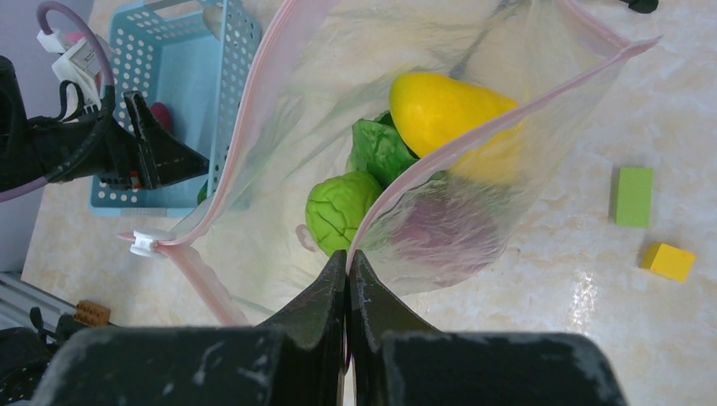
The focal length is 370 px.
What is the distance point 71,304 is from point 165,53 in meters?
0.438

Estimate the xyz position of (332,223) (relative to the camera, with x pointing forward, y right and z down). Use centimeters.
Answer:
(26.4, -1.9, 1.3)

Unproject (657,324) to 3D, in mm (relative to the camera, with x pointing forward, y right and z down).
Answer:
(323, 267, 106)

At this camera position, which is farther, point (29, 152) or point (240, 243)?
point (240, 243)

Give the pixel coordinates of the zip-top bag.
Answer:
(297, 111)

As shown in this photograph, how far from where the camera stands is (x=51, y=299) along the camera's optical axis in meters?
0.608

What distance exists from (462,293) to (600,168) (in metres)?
0.184

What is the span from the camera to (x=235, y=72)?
1.499 ft

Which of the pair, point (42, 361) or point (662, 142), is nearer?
point (662, 142)

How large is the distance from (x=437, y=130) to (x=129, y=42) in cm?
53.5

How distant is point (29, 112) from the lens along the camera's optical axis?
2.167ft

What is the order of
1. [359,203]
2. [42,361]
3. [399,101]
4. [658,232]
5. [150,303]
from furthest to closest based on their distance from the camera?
[150,303] > [42,361] > [658,232] > [359,203] > [399,101]

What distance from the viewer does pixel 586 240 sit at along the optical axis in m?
0.350

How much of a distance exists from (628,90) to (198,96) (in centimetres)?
54.3

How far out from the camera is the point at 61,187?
640 mm

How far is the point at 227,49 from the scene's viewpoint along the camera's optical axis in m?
0.442

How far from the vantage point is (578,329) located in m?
0.344

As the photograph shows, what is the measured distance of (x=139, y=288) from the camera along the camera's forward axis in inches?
21.47
